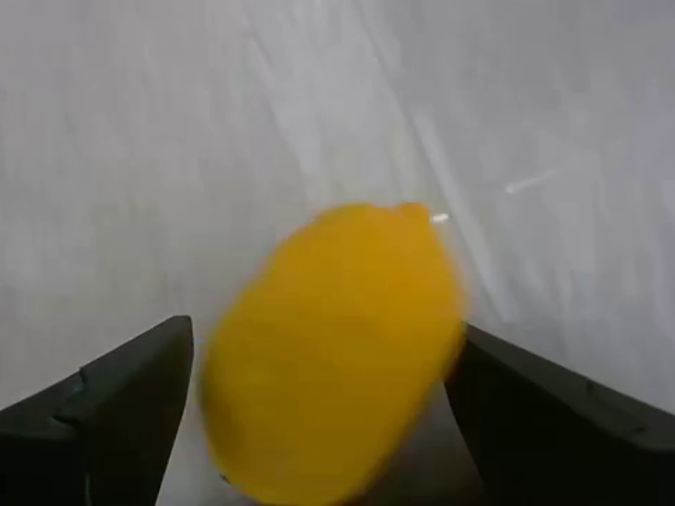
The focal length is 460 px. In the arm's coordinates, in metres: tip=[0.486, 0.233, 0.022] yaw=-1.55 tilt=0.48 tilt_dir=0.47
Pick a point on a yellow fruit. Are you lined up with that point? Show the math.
Yellow fruit: pixel (333, 350)
Where the gripper would land: (320, 333)
Gap right in the image ≈ 0.005 m
Gap up in the image ≈ -0.002 m
Image right, in the arm's axes = (cos(yaw), sin(yaw)) = (cos(-1.55), sin(-1.55)) = (0.021, -1.000)
Image up, in the arm's axes = (-sin(yaw), cos(yaw)) = (1.000, 0.021)
Move = gap right × image right + gap up × image up = 0.005 × (0.021, -1.000) + (-0.002) × (1.000, 0.021) = (-0.002, -0.005) m
New position = tip + move = (0.486, 0.233) + (-0.002, -0.005) = (0.484, 0.228) m
Length of the move = √((-0.002)² + (-0.005)²) = 0.005 m
Lined up (within 0.02 m)? 0.005 < 0.02, so yes
